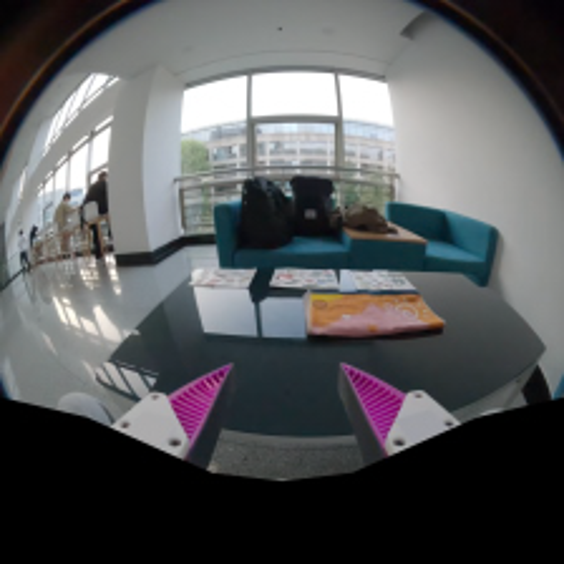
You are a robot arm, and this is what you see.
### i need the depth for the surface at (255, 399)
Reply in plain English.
The depth of the surface at (255, 399) is 297 millimetres.

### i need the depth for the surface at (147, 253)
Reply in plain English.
The depth of the surface at (147, 253) is 2376 millimetres.

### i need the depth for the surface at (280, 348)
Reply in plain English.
The depth of the surface at (280, 348) is 407 millimetres.

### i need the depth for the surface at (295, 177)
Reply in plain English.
The depth of the surface at (295, 177) is 1433 millimetres.

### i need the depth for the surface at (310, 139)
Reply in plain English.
The depth of the surface at (310, 139) is 2616 millimetres.

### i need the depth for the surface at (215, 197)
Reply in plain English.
The depth of the surface at (215, 197) is 3013 millimetres.

